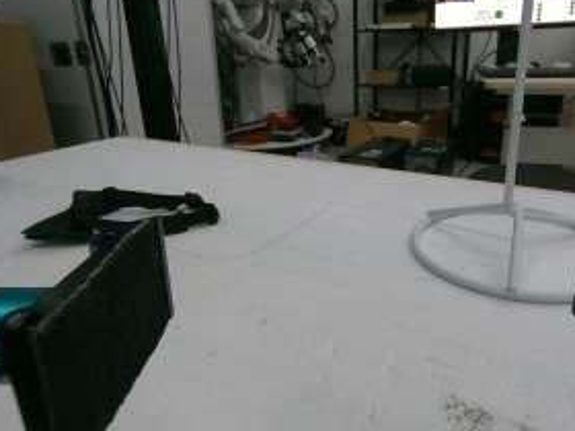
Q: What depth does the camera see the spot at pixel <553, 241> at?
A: 0.3 m
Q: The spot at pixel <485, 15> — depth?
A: 1.5 m
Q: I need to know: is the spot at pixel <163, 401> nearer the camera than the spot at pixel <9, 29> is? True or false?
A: true
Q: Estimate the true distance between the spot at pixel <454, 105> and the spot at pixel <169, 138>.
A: 1.9 m
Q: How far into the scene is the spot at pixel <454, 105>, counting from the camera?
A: 2.7 m
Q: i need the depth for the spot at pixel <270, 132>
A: 3.1 m
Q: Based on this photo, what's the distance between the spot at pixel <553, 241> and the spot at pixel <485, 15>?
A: 1.5 m
